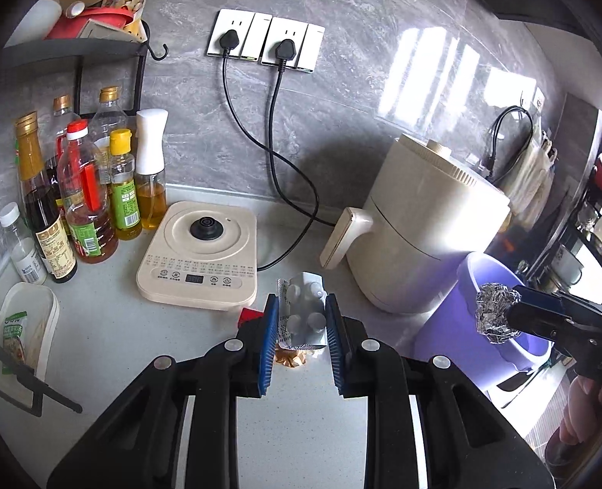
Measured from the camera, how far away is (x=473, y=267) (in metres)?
0.265

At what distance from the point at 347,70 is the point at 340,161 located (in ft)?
0.584

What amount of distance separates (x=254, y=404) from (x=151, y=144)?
1.256 feet

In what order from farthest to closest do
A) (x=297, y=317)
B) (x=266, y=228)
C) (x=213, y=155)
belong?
(x=266, y=228) > (x=213, y=155) > (x=297, y=317)

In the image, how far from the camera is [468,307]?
0.666ft

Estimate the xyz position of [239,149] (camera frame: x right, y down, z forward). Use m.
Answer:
(-0.110, -0.169, 0.391)

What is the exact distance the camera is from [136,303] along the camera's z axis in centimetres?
25.7

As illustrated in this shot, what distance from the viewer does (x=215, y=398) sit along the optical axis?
52 mm

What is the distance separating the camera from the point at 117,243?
312 mm

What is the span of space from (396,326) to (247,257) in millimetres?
263

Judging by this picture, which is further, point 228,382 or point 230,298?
point 230,298

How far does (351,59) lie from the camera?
0.305 meters

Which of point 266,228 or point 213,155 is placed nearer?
point 213,155

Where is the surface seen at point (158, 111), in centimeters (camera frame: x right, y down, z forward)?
(-21.6, -20.1, 27.0)

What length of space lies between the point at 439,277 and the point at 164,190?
47.1 cm

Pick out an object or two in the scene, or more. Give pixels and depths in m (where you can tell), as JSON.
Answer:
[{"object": "white pill blister pack", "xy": [304, 311], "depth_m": 0.119}, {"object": "bucket", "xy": [474, 276]}, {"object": "white tray", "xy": [27, 326]}, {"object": "cream air fryer", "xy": [428, 234], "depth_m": 0.275}, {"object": "induction cooker", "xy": [200, 257], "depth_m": 0.323}]

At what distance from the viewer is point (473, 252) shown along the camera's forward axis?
27.1cm

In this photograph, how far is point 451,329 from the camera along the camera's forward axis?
0.772ft
